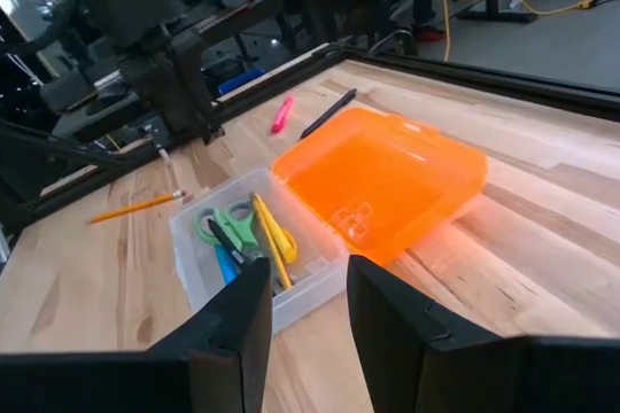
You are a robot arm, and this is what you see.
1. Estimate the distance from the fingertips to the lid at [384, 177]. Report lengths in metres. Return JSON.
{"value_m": 0.302}
